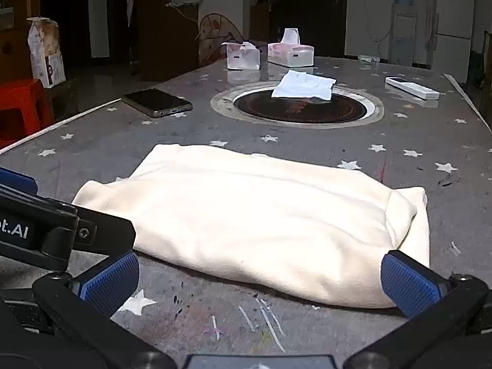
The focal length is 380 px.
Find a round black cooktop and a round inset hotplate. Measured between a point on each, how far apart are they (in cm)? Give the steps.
Round black cooktop: pixel (288, 110), depth ≈ 62.7 cm
Round inset hotplate: pixel (350, 107), depth ≈ 65.3 cm
Offset across the image ≈ 11.4 cm
Depth offset = 65.3 - 62.7 = 2.6 cm
Distance = sqrt(offset across the image^2 + depth offset^2) = sqrt(11.4^2 + 2.6^2) = 11.7 cm
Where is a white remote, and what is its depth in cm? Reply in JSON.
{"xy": [409, 87], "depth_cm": 75.3}
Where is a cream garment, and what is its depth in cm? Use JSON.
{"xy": [305, 230], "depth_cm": 25.7}
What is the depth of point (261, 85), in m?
0.789
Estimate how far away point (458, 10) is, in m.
3.796
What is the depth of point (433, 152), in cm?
45.4
